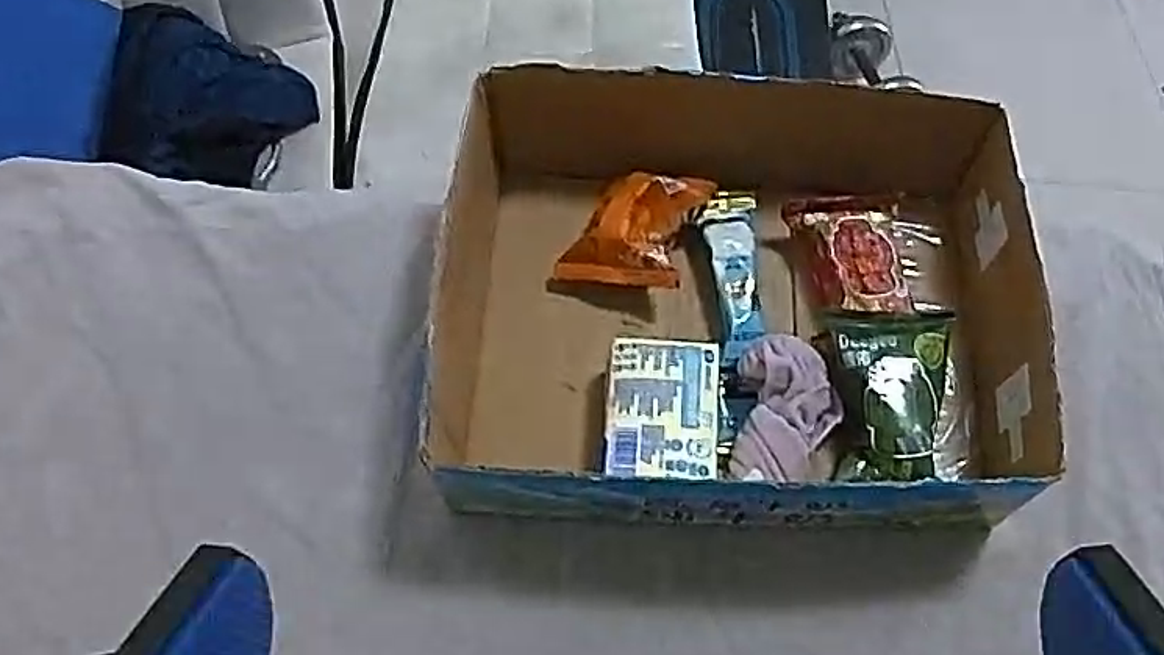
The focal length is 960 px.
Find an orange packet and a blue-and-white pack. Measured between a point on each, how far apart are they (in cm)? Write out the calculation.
Orange packet: pixel (631, 230), depth ≈ 57.8 cm
Blue-and-white pack: pixel (655, 408), depth ≈ 52.0 cm
Offset in the image plane ≈ 10.0 cm
Depth offset = 57.8 - 52.0 = 5.8 cm
Distance = √(offset in the image plane² + depth offset²) = √(10.0² + 5.8²) = 11.6 cm
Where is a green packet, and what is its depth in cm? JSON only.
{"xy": [896, 391], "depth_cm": 52.7}
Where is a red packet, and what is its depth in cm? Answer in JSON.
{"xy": [852, 255], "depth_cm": 59.3}
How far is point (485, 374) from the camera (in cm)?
57.4
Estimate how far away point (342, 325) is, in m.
0.592
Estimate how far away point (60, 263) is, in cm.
59.6
